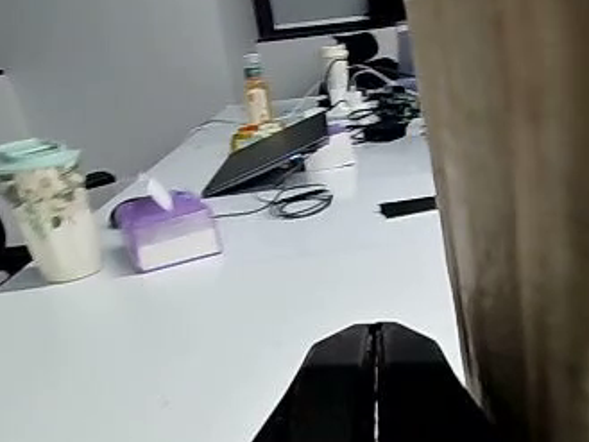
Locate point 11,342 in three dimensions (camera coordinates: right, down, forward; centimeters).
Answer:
(-26.2, 11.6, 53.5)

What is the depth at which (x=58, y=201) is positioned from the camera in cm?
63.8

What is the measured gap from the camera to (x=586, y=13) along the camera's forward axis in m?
0.049

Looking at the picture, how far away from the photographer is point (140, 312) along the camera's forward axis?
0.557 metres

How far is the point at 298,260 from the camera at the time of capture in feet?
2.075

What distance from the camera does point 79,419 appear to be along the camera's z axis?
399mm

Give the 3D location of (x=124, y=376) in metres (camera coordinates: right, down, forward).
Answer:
(-0.136, 0.127, 0.445)

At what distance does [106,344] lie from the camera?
19.85 inches

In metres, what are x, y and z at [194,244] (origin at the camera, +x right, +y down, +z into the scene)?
(-0.118, 0.030, 0.673)

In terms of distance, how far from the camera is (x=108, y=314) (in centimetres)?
56.3

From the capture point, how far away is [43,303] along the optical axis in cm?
61.1

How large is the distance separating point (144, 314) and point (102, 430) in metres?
0.177

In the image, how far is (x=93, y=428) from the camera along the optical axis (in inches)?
15.22
